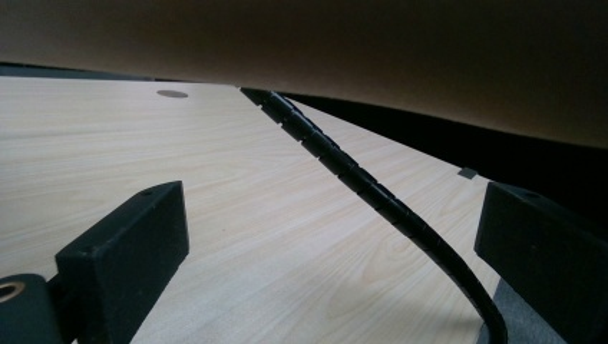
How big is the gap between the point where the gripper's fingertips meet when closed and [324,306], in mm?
97

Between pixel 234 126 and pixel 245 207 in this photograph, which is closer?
pixel 245 207

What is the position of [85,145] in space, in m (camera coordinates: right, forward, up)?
(-0.210, 0.296, 0.026)

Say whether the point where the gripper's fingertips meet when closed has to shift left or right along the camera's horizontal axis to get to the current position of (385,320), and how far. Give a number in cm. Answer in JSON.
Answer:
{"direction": "right", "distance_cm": 3.7}

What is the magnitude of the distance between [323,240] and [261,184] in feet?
0.308

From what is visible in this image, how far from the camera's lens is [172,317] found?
15.3cm

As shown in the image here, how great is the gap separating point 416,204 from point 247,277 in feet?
0.698

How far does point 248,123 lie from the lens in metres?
0.465

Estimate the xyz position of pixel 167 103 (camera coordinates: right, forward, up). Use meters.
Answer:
(-0.207, 0.469, 0.103)

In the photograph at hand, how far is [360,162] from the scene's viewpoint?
411 mm

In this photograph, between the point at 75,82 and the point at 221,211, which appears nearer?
the point at 221,211

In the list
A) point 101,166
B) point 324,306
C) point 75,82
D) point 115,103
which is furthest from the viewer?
point 75,82

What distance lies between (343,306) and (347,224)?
0.303 ft

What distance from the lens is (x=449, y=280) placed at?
225 mm

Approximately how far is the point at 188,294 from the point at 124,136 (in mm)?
234

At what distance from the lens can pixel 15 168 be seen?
238 millimetres

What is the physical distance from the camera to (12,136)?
0.281 m

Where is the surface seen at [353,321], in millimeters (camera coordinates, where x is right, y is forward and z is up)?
(28, 174, -84)

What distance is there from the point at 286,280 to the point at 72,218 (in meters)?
0.146

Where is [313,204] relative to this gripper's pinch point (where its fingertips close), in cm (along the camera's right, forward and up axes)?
(-0.1, 17.3, -2.2)

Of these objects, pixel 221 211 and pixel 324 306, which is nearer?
pixel 324 306

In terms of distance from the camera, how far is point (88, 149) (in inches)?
11.39

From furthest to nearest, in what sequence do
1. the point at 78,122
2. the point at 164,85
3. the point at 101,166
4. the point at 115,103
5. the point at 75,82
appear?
the point at 164,85
the point at 75,82
the point at 115,103
the point at 78,122
the point at 101,166

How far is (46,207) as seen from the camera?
0.677ft

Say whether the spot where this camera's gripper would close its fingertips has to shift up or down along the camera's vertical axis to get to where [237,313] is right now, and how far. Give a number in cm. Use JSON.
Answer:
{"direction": "down", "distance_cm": 6.7}

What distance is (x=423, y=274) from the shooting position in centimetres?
22.5

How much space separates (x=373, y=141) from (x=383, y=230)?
268 mm
